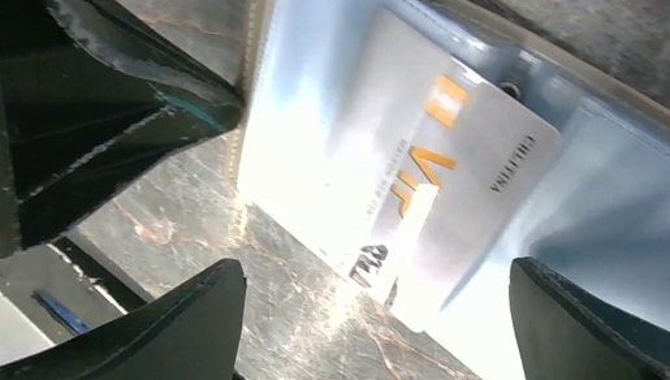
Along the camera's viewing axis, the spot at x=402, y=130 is 144 millimetres out.
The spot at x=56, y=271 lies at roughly 369 millimetres from the camera.
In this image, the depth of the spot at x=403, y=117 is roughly 143 millimetres.
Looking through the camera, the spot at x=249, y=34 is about 180 millimetres away.
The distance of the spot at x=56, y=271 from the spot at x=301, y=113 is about 277 millimetres.
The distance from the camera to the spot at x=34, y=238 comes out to 153 millimetres.
